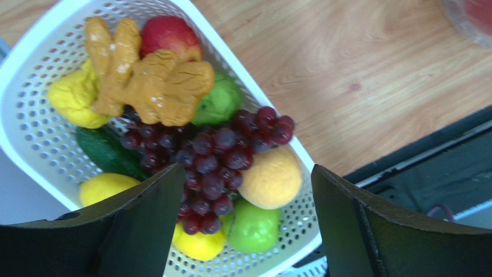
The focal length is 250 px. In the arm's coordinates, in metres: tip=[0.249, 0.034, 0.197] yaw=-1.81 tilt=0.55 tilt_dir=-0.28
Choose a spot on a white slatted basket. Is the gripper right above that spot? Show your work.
White slatted basket: at (48, 55)
Spot straight below the gripper: (246, 128)
Error right in the image: about -0.187 m
Error up in the image: about 0.066 m
Image right, in the arm's axes = (cos(yaw), sin(yaw)) = (cos(-1.81), sin(-1.81)) = (-0.237, -0.972)
Image up, in the arm's axes = (-sin(yaw), cos(yaw)) = (0.972, -0.237)
Move = error right * image right + error up * image up = -0.187 * (-0.237, -0.972) + 0.066 * (0.972, -0.237) = (0.108, 0.166) m
Target = tip + move = (0.249, 0.034) + (0.108, 0.166) = (0.357, 0.200) m
Distance to move = sqrt(0.108^2 + 0.166^2) = 0.198 m
Lined up (within 0.02 m)? 0.198 >= 0.02, so no
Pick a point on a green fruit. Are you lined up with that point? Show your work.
Green fruit: at (251, 231)
Spot straight below the gripper: (246, 128)
Error right in the image: about 0.008 m
Error up in the image: about -0.134 m
Image right, in the arm's axes = (cos(yaw), sin(yaw)) = (cos(-1.81), sin(-1.81)) = (-0.237, -0.972)
Image up, in the arm's axes = (-sin(yaw), cos(yaw)) = (0.972, -0.237)
Move = error right * image right + error up * image up = 0.008 * (-0.237, -0.972) + (-0.134) * (0.972, -0.237) = (-0.132, 0.024) m
Target = tip + move = (0.249, 0.034) + (-0.132, 0.024) = (0.117, 0.058) m
Distance to move = sqrt((-0.132)^2 + 0.024^2) = 0.134 m
Lined up (within 0.02 m)? 0.134 >= 0.02, so no
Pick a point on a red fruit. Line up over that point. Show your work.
Red fruit: at (166, 33)
Spot straight below the gripper: (246, 128)
Error right in the image: about -0.077 m
Error up in the image: about 0.086 m
Image right, in the arm's axes = (cos(yaw), sin(yaw)) = (cos(-1.81), sin(-1.81)) = (-0.237, -0.972)
Image up, in the arm's axes = (-sin(yaw), cos(yaw)) = (0.972, -0.237)
Move = error right * image right + error up * image up = -0.077 * (-0.237, -0.972) + 0.086 * (0.972, -0.237) = (0.102, 0.054) m
Target = tip + move = (0.249, 0.034) + (0.102, 0.054) = (0.351, 0.088) m
Distance to move = sqrt(0.102^2 + 0.054^2) = 0.115 m
Lined up before the move (within 0.02 m)? 0.115 >= 0.02, so no
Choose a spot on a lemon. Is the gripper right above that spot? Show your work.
Lemon: at (108, 184)
Spot straight below the gripper: (246, 128)
Error right in the image: about -0.151 m
Error up in the image: about -0.068 m
Image right, in the arm's axes = (cos(yaw), sin(yaw)) = (cos(-1.81), sin(-1.81)) = (-0.237, -0.972)
Image up, in the arm's axes = (-sin(yaw), cos(yaw)) = (0.972, -0.237)
Move = error right * image right + error up * image up = -0.151 * (-0.237, -0.972) + (-0.068) * (0.972, -0.237) = (-0.030, 0.163) m
Target = tip + move = (0.249, 0.034) + (-0.030, 0.163) = (0.219, 0.197) m
Distance to move = sqrt((-0.030)^2 + 0.163^2) = 0.166 m
Lined up (within 0.02 m)? 0.166 >= 0.02, so no
